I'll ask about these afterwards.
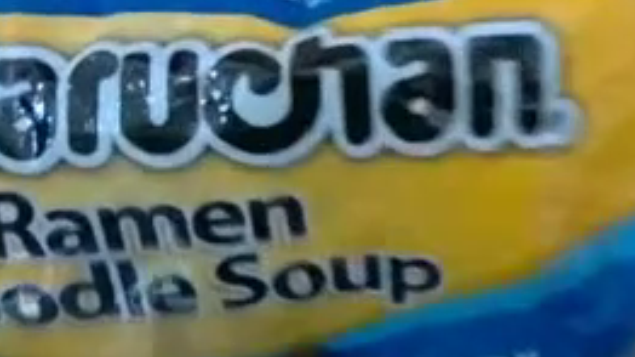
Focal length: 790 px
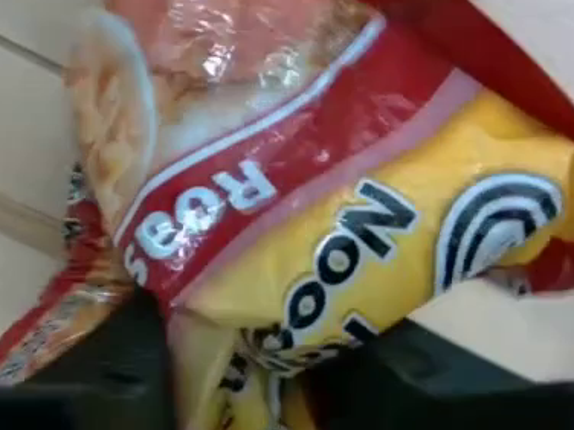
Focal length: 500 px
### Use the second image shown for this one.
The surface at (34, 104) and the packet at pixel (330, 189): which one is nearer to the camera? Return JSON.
{"value": "packet at pixel (330, 189)"}

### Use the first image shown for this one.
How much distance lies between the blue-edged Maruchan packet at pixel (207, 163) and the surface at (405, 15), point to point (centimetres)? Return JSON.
{"value_cm": 2.6}

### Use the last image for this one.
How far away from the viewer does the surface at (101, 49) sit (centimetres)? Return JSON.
{"value_cm": 8.4}

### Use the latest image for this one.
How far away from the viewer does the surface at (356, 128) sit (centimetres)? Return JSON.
{"value_cm": 7.3}

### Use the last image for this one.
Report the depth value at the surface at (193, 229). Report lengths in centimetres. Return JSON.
{"value_cm": 7.2}

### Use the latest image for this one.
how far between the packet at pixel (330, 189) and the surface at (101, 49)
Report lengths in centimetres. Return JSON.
{"value_cm": 4.8}

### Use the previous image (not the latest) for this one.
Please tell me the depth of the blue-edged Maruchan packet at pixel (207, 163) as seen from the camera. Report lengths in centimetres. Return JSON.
{"value_cm": 8.7}

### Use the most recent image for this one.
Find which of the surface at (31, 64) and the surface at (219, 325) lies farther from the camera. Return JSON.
{"value": "surface at (31, 64)"}

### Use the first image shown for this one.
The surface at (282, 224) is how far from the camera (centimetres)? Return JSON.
{"value_cm": 8.9}

